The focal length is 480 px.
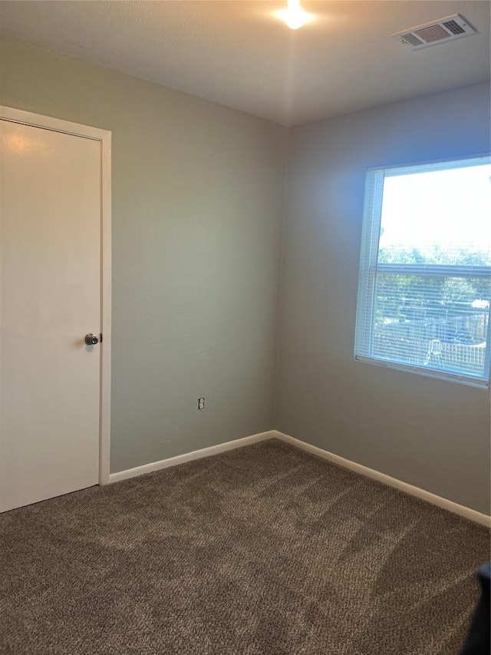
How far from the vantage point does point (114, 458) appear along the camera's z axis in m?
3.12

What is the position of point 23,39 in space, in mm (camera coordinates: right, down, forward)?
(-1135, -1471, 2432)

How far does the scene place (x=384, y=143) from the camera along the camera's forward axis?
3.18 meters

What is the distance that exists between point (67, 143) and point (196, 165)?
0.90 metres

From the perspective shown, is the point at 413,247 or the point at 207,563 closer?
the point at 207,563

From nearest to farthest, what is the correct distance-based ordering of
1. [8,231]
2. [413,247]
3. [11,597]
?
[11,597] → [8,231] → [413,247]

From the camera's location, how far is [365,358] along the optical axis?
11.1ft

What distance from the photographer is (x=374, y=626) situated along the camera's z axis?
1984 mm

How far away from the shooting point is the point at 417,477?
311 cm

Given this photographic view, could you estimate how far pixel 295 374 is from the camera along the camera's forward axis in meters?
3.87

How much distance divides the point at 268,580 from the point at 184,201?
2334 millimetres

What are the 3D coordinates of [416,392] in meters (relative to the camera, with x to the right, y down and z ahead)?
(1.12, 0.42, 3.10)

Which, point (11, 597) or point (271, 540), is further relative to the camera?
point (271, 540)

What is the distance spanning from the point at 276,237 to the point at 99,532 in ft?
8.10

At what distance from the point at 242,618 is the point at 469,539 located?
1.42 m

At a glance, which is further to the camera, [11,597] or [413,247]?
[413,247]

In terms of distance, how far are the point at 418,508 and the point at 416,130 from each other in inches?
93.3

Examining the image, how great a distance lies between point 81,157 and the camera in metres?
2.74

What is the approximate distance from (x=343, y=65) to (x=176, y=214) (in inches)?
53.2

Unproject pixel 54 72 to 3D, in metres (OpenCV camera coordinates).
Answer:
(-1.04, -1.38, 2.59)

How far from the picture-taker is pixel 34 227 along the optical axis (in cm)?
260

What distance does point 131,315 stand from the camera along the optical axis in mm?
3080

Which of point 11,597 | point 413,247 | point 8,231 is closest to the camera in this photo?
point 11,597
